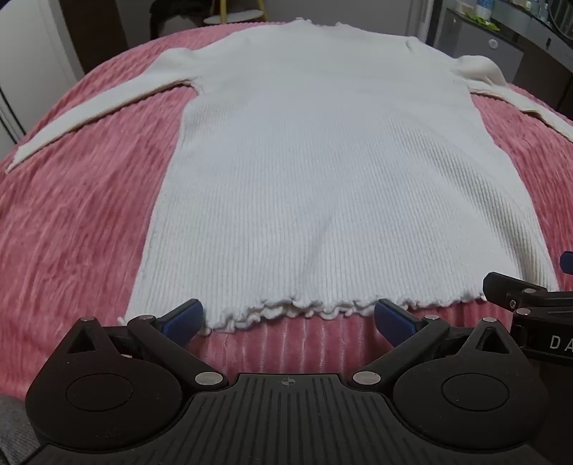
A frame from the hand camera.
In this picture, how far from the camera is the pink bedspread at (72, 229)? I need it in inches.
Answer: 8.0 inches
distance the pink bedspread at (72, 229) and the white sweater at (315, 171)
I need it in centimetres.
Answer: 24.2 centimetres
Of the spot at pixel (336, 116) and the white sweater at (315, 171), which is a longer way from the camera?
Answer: The spot at pixel (336, 116)
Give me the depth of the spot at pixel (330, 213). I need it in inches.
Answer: 7.8 inches
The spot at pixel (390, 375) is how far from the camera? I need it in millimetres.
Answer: 62 millimetres
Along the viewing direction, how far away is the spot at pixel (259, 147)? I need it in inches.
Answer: 9.4 inches
